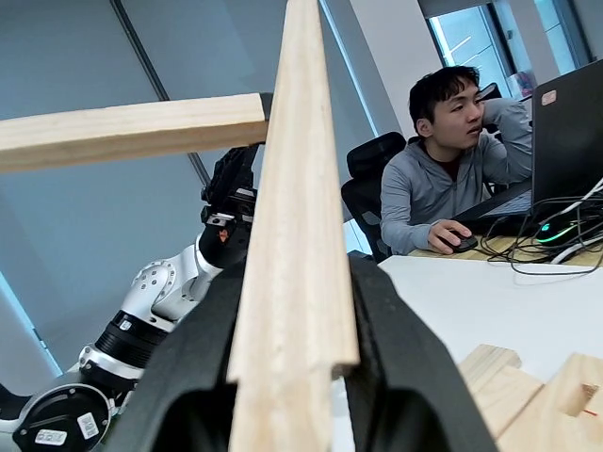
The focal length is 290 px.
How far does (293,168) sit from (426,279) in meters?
0.547

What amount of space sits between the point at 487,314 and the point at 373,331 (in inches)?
16.46

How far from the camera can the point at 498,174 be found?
3.110ft

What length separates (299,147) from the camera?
0.101 meters

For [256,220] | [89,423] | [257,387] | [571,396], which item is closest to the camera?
[257,387]

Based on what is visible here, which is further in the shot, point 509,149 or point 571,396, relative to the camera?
point 509,149

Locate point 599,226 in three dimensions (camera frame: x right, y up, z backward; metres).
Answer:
(0.464, 0.025, -0.439)

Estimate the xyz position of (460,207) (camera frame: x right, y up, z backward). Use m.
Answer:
(0.562, 0.123, -1.013)

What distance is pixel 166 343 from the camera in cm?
6.4

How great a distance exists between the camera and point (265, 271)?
73mm

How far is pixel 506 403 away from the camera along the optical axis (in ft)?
0.798

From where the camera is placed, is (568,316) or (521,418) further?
(568,316)

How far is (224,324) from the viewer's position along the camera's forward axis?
67 mm

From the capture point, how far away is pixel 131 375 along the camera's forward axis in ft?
0.966

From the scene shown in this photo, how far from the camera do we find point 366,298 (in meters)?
0.071

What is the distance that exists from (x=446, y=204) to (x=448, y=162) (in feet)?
0.476

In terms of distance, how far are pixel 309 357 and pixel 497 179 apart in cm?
113.7

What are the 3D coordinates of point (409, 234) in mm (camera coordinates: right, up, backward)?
(316, 24, -836)

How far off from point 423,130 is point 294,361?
1.039 meters

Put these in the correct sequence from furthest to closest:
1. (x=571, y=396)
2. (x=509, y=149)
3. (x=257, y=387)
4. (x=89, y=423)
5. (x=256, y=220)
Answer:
(x=509, y=149)
(x=89, y=423)
(x=571, y=396)
(x=256, y=220)
(x=257, y=387)

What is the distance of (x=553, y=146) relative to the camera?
0.522 metres

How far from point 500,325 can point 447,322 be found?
6.7 centimetres

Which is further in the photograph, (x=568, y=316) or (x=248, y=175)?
(x=568, y=316)
